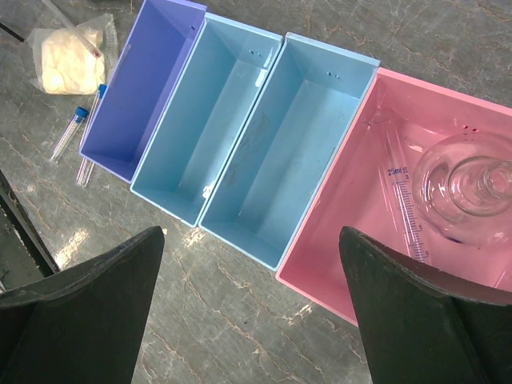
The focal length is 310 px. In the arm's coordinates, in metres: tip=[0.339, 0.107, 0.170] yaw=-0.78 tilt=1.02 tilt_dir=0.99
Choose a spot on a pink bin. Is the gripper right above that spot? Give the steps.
Pink bin: at (336, 210)
Going straight down, the gripper lands at: (302, 233)
Gap right in the picture ≈ 0.033 m
Gap up in the picture ≈ 0.021 m
Picture right, in the arm's axes = (cos(yaw), sin(yaw)) = (cos(-0.78), sin(-0.78)) = (0.711, -0.703)
Picture up, in the arm's axes = (-sin(yaw), cos(yaw)) = (0.703, 0.711)
Move = gap right × picture right + gap up × picture up = 0.033 × (0.711, -0.703) + 0.021 × (0.703, 0.711) = (0.038, -0.008) m
New position = tip + move = (0.339, 0.107) + (0.038, -0.008) = (0.377, 0.099) m
Length of the move = √(0.038² + (-0.008)²) = 0.039 m
Lined up (within 0.02 m)? 0.039 ≥ 0.02, so no
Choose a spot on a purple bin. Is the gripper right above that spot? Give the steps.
Purple bin: at (148, 80)
Going straight down, the gripper lands at: (302, 233)
Gap right in the picture ≈ -0.155 m
Gap up in the picture ≈ 0.163 m
Picture right, in the arm's axes = (cos(yaw), sin(yaw)) = (cos(-0.78), sin(-0.78)) = (0.711, -0.703)
Picture up, in the arm's axes = (-sin(yaw), cos(yaw)) = (0.703, 0.711)
Move = gap right × picture right + gap up × picture up = -0.155 × (0.711, -0.703) + 0.163 × (0.703, 0.711) = (0.004, 0.225) m
New position = tip + move = (0.339, 0.107) + (0.004, 0.225) = (0.343, 0.332) m
Length of the move = √(0.004² + 0.225²) = 0.225 m
Lined up (within 0.02 m)? 0.225 ≥ 0.02, so no
